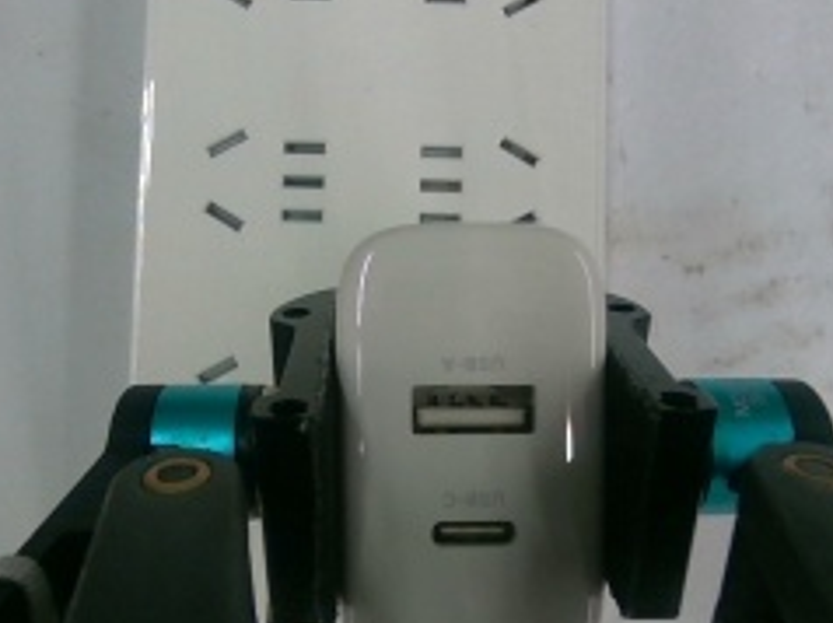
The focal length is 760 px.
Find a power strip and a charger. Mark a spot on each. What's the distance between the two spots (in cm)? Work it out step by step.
Power strip: at (372, 103), depth ≈ 14.0 cm
Charger: at (467, 299), depth ≈ 9.4 cm
Difference in the image plane ≈ 4.4 cm
Depth difference = 14.0 - 9.4 = 4.6 cm
Straight-line distance = √(difference in the image plane² + depth difference²) = √(4.4² + 4.6²) = 6.4 cm
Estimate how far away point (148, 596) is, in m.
0.060
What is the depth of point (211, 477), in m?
0.077
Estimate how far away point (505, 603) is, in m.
0.096
